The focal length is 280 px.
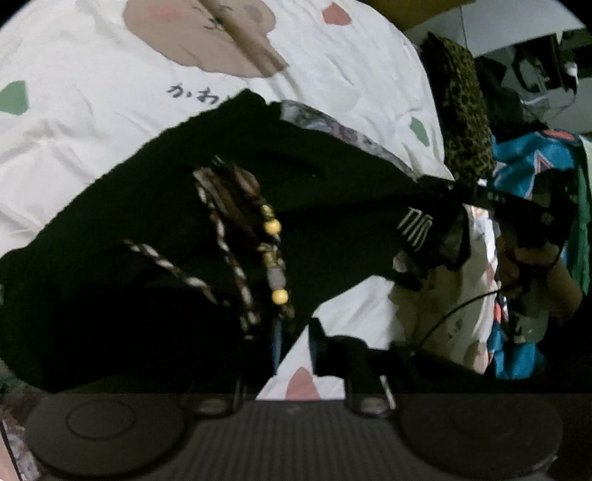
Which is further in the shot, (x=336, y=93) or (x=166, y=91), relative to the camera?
(x=336, y=93)

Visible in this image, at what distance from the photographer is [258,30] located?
210 mm

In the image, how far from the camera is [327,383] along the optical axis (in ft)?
0.884

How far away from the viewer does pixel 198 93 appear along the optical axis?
0.681 ft

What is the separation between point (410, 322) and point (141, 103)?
1.302ft

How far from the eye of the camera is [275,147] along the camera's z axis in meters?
0.200

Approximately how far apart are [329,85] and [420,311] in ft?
1.046

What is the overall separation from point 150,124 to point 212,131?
0.059m

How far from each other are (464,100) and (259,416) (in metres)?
0.533

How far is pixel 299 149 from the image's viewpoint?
0.679 feet

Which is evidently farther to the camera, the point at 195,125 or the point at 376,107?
the point at 376,107

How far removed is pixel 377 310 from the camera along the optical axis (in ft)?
1.015

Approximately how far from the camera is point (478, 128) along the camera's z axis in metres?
0.386

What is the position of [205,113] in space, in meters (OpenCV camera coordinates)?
(-0.075, -0.123, 0.200)

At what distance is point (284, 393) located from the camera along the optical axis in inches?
9.56

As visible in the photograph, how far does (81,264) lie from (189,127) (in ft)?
0.431

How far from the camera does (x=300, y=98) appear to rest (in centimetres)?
26.4

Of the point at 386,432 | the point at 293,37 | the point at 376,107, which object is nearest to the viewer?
the point at 386,432

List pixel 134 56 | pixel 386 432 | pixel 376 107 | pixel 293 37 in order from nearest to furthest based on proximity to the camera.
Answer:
pixel 386 432 → pixel 134 56 → pixel 293 37 → pixel 376 107

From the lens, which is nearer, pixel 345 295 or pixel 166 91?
pixel 166 91

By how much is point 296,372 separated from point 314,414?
0.686 feet

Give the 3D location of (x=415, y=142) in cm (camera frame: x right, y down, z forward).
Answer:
(18.6, -18.0, 36.8)

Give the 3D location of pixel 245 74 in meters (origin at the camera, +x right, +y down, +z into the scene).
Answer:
(-0.049, -0.183, 0.226)
